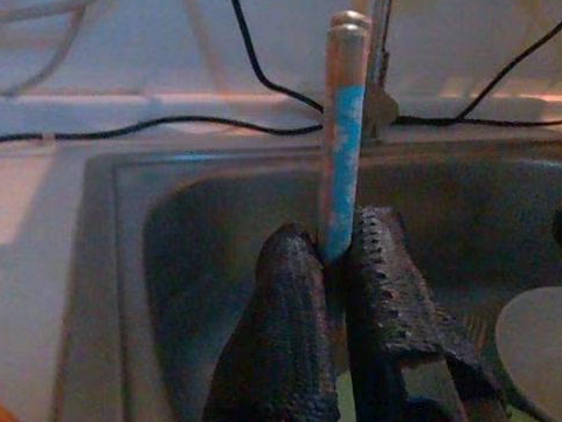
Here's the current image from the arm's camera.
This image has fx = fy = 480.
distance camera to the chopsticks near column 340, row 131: 8.2 cm.
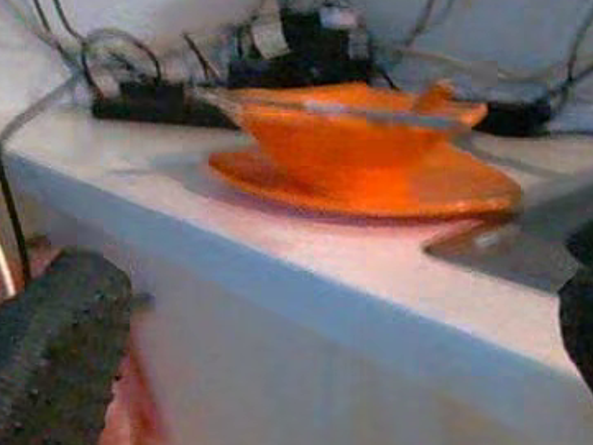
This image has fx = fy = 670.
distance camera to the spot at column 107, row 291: 8.8 cm.
